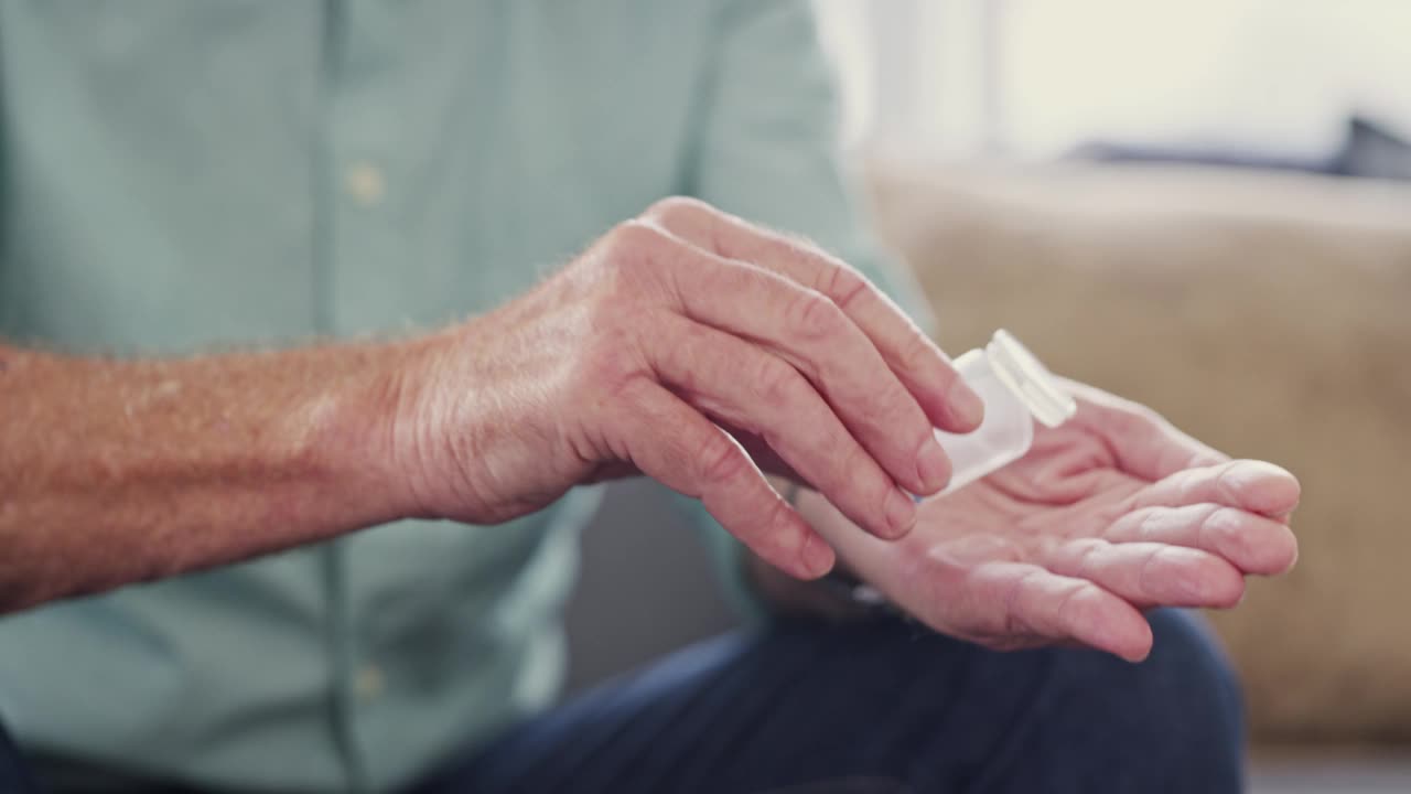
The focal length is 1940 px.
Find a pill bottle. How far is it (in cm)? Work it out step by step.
Pixel: (1003, 407)
Endpoints: (948, 492), (1031, 353)
Apparent size = sqrt((1031 - 948)^2 + (492 - 353)^2) = 162 px
Real size ≈ 4.6 cm
Depth = focal length * real size / apparent size = 1940 * 4.6 / 162 = 55.1 cm
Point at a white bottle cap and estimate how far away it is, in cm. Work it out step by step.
Pixel: (1029, 381)
Endpoints: (992, 338), (1067, 420)
Apparent size = sqrt((1067 - 992)^2 + (420 - 338)^2) = 111 px
Real size ≈ 3.1 cm
Depth = focal length * real size / apparent size = 1940 * 3.1 / 111 = 54.2 cm
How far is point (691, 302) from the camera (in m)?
0.496
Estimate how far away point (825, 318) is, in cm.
48.9
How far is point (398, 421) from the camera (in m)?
0.551
